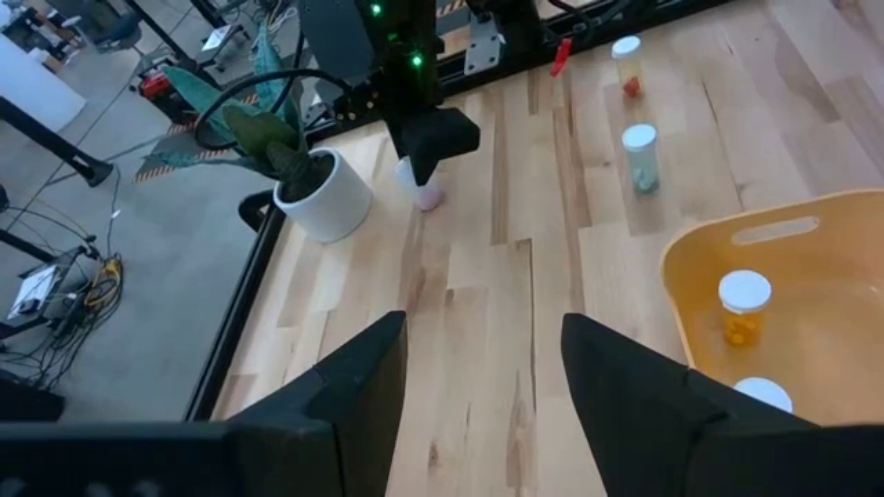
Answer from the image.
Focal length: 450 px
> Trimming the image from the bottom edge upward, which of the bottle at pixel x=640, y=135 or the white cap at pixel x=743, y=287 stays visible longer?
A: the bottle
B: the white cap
A
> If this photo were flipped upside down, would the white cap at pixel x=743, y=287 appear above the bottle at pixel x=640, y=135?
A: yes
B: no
A
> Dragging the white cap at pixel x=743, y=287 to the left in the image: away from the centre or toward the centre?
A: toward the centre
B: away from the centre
A
